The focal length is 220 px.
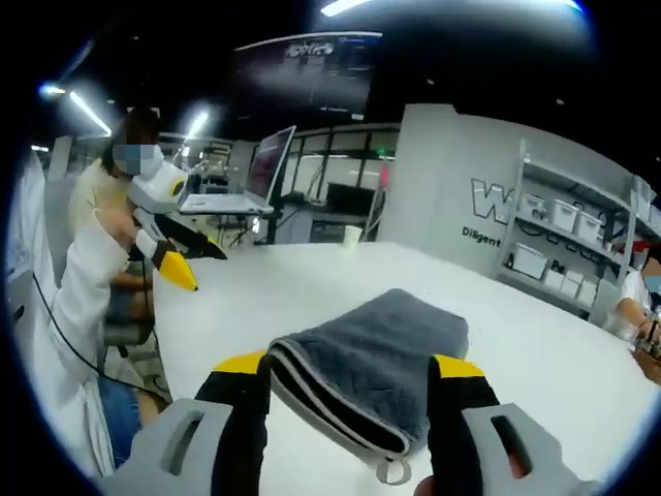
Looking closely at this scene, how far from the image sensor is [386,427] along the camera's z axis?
135 millimetres

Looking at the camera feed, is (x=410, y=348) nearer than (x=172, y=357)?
No

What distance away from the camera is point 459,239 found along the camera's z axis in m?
2.496

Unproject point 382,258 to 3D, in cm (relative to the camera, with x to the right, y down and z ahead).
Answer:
(15.5, 0.5, 84.5)

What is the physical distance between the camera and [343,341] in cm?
25.6

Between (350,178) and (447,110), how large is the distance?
2196 millimetres

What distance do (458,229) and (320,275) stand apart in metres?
2.503

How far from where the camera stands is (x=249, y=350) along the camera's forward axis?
0.238 m

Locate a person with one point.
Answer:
(93,269)

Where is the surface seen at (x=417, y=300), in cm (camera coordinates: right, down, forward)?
(15.7, 8.9, 43.3)

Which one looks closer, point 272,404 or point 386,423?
point 386,423

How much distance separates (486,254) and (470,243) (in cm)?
26.2

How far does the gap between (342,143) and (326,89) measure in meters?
3.897

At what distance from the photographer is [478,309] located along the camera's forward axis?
1.685ft

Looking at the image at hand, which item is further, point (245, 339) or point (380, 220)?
point (380, 220)

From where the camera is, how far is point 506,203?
6.696 feet

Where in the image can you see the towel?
[382, 351]

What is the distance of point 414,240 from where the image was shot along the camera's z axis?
2.776 metres

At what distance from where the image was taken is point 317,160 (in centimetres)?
441.8
